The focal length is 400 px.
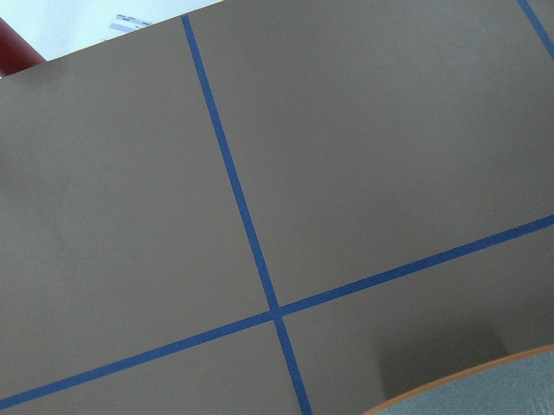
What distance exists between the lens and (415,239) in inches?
16.98

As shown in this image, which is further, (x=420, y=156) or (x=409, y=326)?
(x=420, y=156)

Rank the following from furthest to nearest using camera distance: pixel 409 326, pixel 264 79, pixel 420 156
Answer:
pixel 264 79, pixel 420 156, pixel 409 326

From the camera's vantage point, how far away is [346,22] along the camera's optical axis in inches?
19.87

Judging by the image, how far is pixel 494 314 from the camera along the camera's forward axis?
40.6 centimetres

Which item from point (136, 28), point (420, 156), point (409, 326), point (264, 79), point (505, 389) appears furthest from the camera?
point (136, 28)

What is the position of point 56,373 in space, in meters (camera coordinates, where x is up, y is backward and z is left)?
(-0.177, -0.432, 0.238)

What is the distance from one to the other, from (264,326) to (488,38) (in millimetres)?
428

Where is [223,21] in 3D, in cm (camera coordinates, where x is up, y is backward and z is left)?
(24.5, -52.2, 6.9)

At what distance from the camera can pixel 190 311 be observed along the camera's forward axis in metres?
0.435

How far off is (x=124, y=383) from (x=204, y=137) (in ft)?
0.944

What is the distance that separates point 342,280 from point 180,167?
0.750 ft

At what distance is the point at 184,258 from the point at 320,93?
0.251 metres

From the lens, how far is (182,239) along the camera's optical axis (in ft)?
1.494

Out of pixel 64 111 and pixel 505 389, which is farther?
pixel 64 111

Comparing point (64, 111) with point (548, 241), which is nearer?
point (548, 241)

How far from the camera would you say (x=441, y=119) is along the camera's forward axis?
18.18 inches

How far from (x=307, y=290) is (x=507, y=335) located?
0.204 metres

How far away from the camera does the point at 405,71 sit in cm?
48.1

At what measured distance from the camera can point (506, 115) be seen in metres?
0.455

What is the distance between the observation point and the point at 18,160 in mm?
500

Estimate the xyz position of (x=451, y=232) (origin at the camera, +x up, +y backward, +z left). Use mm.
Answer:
(-25, -430, -186)

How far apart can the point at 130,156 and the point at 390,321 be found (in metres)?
0.353
